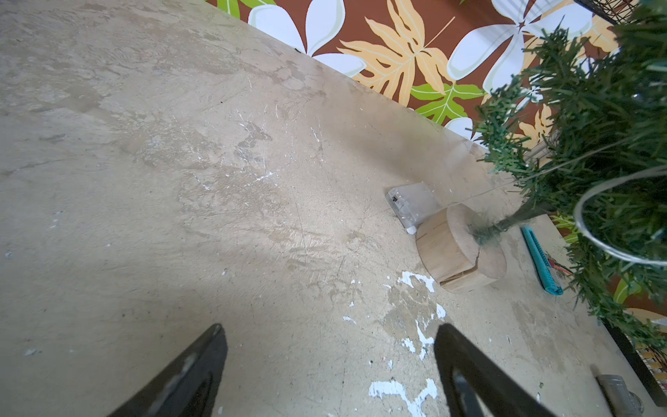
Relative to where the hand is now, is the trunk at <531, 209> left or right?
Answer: right
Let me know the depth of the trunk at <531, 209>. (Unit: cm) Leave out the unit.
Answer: 22.4
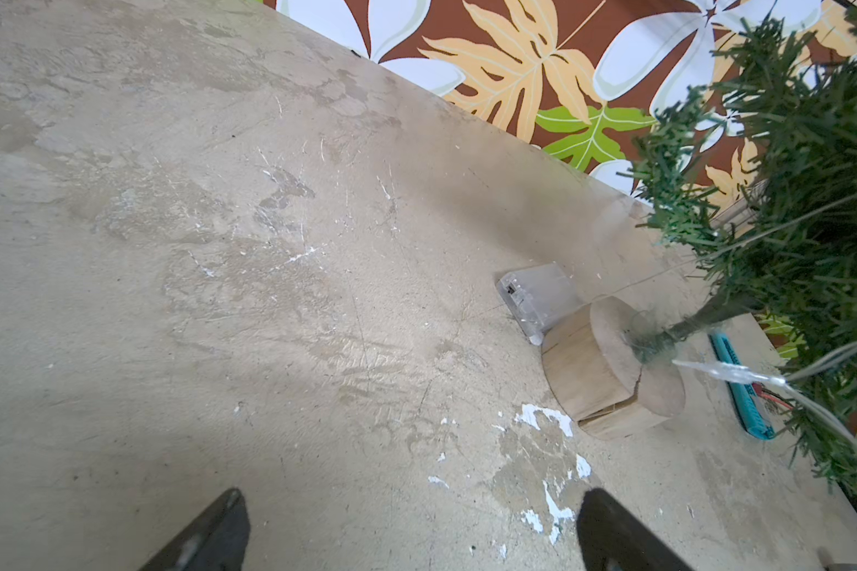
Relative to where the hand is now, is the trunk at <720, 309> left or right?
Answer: right
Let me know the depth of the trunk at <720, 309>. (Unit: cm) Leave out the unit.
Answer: 22.4
